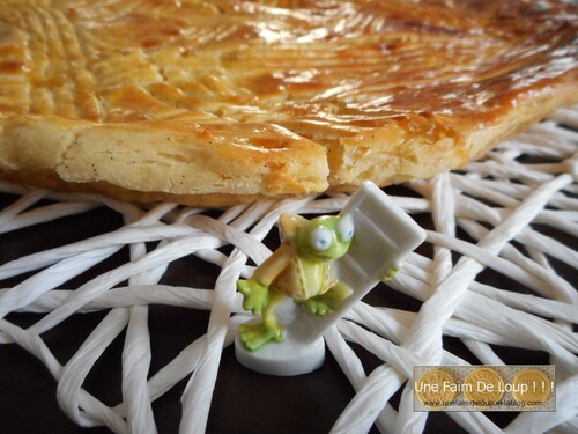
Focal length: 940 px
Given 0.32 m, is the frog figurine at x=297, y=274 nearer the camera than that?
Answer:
yep
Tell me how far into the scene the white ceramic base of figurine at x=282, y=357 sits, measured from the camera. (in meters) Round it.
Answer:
0.14
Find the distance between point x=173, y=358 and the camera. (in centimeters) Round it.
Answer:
14
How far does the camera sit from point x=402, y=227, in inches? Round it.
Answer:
5
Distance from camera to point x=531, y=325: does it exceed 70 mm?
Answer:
yep
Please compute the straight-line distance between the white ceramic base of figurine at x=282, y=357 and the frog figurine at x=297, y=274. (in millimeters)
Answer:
14
